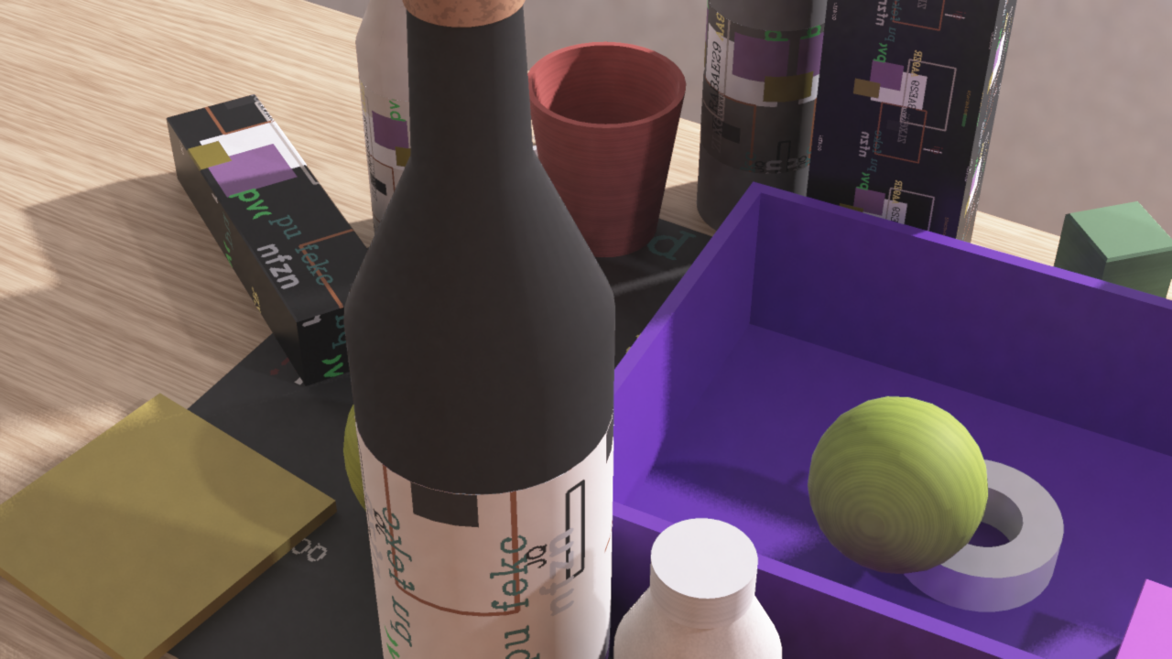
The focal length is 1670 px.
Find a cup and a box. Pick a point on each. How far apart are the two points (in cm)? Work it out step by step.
Cup: pixel (607, 157), depth ≈ 74.1 cm
Box: pixel (272, 227), depth ≈ 74.3 cm
Offset across the image ≈ 15.2 cm
Depth offset = 74.3 - 74.1 = 0.2 cm
Distance = sqrt(offset across the image^2 + depth offset^2) = sqrt(15.2^2 + 0.2^2) = 15.2 cm
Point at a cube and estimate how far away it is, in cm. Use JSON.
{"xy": [1117, 248], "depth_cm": 73.5}
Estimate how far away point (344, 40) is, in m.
0.939
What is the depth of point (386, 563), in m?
0.502
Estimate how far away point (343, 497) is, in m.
0.668
